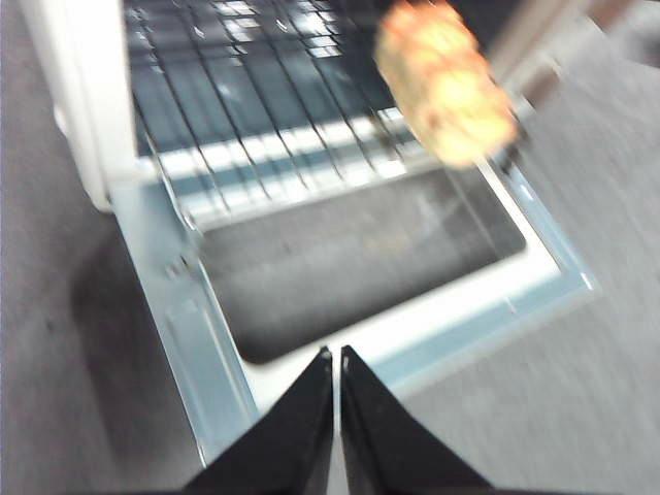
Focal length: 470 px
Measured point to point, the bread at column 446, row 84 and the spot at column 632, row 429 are 28.5 cm apart.
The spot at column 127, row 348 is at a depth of 26.7 cm.
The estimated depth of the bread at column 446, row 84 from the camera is 27.2 cm.
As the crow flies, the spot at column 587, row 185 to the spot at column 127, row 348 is 42.9 cm.
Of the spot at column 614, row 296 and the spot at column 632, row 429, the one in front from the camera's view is the spot at column 632, row 429.
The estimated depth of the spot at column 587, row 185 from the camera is 46.2 cm.
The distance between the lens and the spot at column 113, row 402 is 25.2 cm.
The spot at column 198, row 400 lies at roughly 22.4 cm from the camera.
